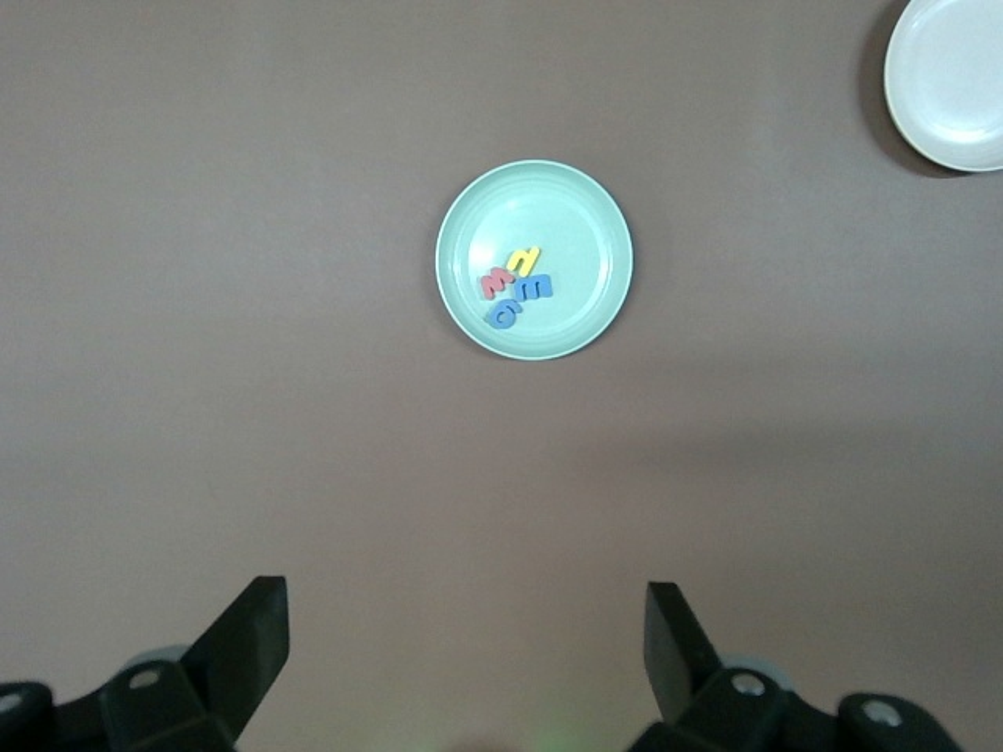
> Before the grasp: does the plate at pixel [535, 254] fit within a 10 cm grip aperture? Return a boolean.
false
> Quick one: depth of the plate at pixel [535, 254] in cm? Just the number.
63.3
